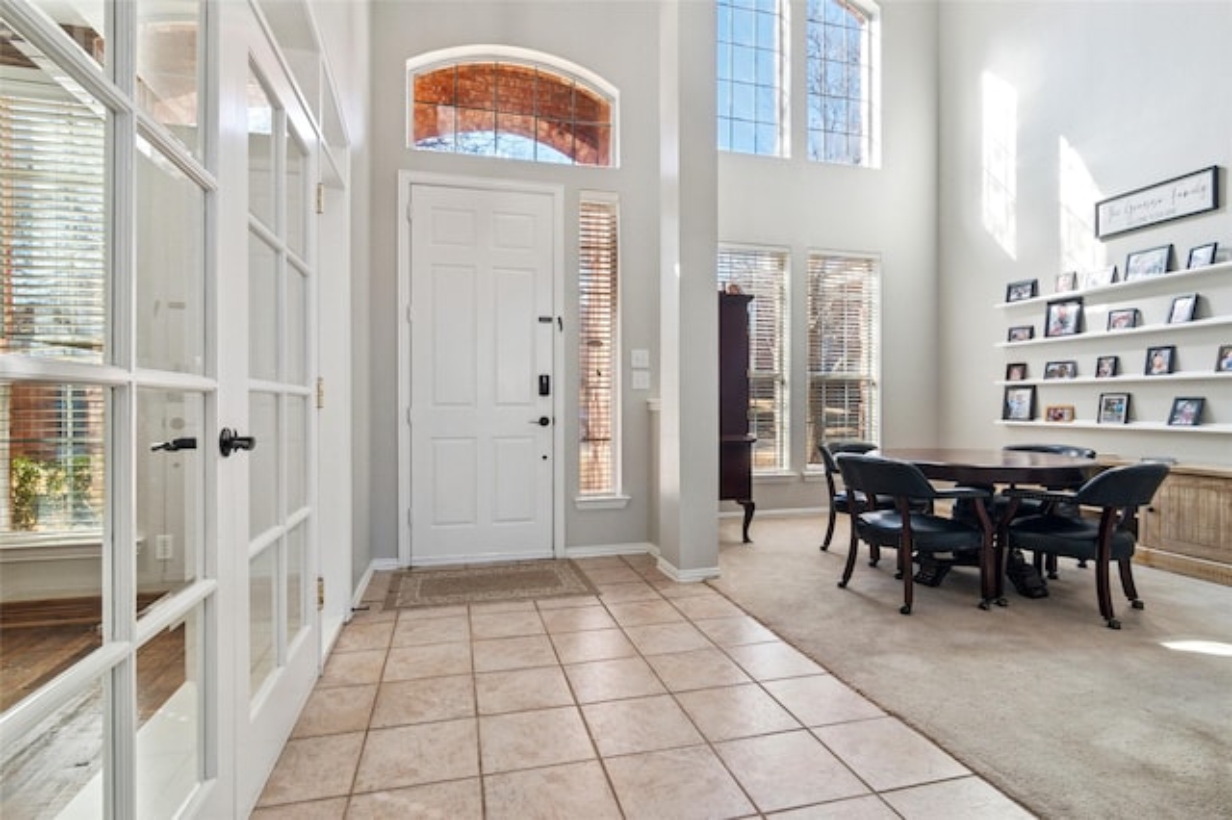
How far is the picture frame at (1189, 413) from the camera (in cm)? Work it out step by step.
Edges: (1169, 411), (1204, 411)
Real size ~ 22.6 cm
Size in the image = 1204 - 1169 = 35 px
Focal length ~ 620 px
Distance from the camera = focal length * real size / size in the image = 620 * 22.6 / 35 = 400.3 cm
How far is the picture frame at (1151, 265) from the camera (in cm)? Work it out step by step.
Edges: (1124, 268), (1172, 258)
Real size ~ 34.3 cm
Size in the image = sqrt((1172 - 1124)**2 + (268 - 258)**2) = 49 px
Distance from the camera = focal length * real size / size in the image = 620 * 34.3 / 49 = 434.0 cm
